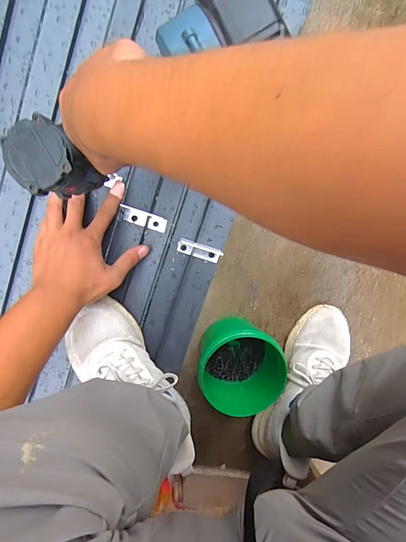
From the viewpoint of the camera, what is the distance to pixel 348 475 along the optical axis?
330 millimetres

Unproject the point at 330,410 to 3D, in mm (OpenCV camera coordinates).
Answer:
(173, 188, 458)

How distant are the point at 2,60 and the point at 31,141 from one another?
250 mm

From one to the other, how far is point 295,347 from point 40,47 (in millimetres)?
577

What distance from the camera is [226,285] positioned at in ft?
1.88

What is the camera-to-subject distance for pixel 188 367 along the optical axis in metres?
0.60

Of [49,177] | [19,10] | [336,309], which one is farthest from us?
[336,309]

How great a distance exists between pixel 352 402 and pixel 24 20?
630 mm

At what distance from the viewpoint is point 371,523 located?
11.40 inches

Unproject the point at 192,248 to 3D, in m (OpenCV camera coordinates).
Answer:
(-0.016, -0.033, 0.511)

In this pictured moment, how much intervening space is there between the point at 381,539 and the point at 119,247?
43.1cm

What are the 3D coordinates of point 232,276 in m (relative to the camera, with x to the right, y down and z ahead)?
(0.050, 0.009, 0.572)

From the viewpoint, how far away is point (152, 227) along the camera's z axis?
0.49m

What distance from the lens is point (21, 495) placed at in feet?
0.40

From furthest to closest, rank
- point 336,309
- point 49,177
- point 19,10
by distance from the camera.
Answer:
point 336,309 → point 19,10 → point 49,177

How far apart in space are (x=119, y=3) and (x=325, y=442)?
62.8cm

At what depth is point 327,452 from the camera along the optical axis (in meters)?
0.45

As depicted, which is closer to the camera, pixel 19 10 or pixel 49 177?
pixel 49 177

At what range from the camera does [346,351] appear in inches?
22.91

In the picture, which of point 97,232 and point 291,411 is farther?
point 291,411

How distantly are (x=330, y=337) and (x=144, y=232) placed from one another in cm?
35.3

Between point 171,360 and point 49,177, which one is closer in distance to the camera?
point 49,177

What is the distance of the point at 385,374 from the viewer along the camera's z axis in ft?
1.26
